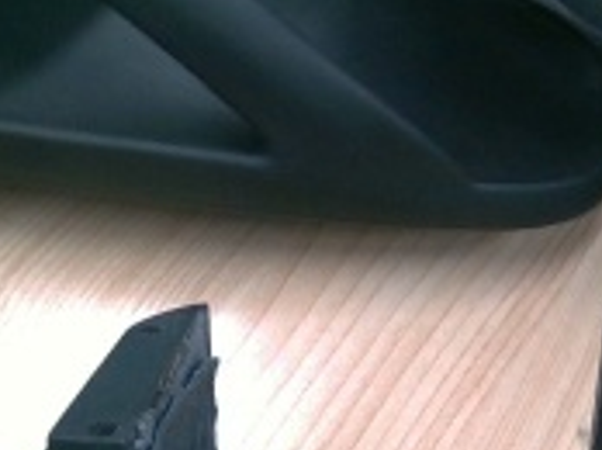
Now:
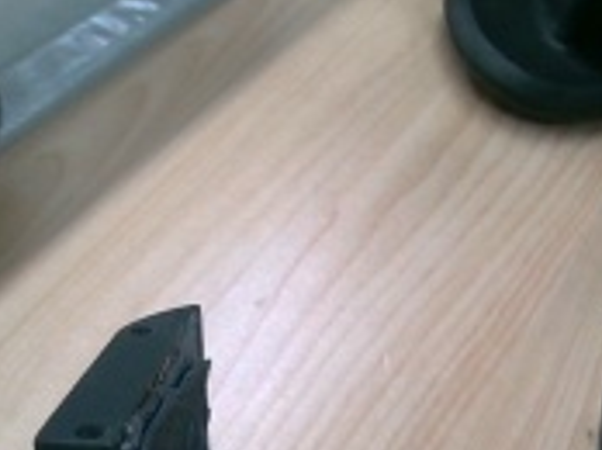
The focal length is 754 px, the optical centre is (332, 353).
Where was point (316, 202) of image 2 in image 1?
hidden
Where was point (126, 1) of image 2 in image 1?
out of view
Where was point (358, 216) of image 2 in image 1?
hidden
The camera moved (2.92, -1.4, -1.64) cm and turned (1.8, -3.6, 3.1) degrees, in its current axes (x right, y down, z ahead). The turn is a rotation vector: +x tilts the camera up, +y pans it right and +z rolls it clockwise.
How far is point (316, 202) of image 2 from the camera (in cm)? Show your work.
In image 1: hidden, so can't triangulate
Depth ≈ 28.9 cm
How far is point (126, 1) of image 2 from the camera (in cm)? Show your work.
In image 1: out of view, so can't triangulate
Depth ≈ 31.4 cm
